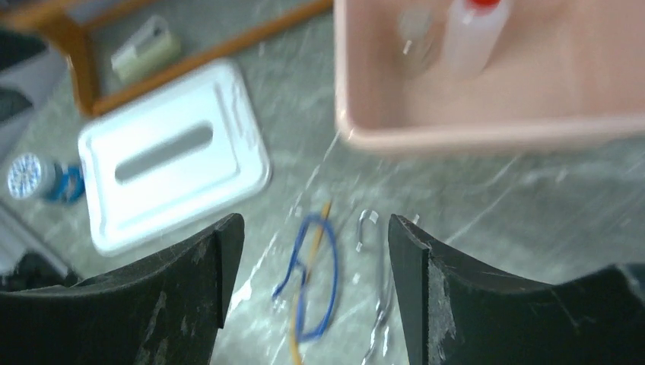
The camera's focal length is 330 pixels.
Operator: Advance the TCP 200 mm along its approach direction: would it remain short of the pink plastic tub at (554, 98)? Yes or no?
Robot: Yes
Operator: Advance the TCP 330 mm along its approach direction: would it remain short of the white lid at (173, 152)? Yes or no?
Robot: No
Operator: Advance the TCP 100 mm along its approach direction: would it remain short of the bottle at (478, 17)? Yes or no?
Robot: Yes
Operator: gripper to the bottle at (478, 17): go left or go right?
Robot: Right
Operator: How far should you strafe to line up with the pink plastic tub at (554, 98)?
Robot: 276 mm right
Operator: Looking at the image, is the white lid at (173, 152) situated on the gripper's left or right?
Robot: Left
